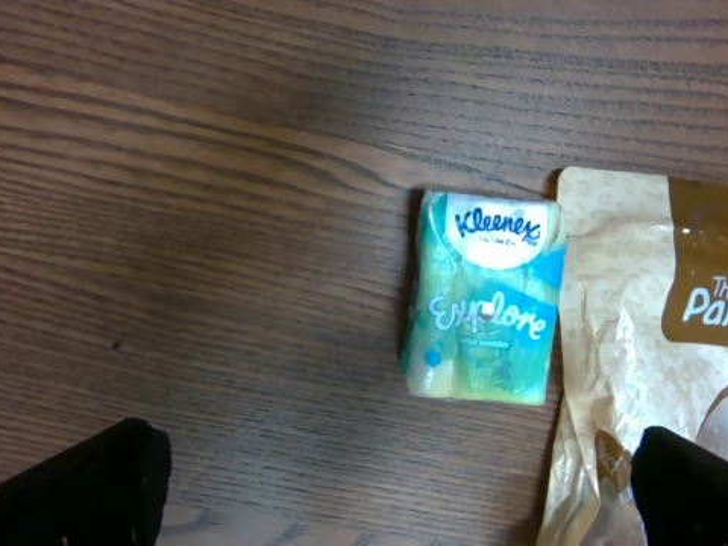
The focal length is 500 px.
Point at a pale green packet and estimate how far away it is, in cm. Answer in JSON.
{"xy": [490, 240], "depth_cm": 17.0}
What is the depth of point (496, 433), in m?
0.21
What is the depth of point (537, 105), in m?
0.19
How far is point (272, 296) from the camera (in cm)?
19.5
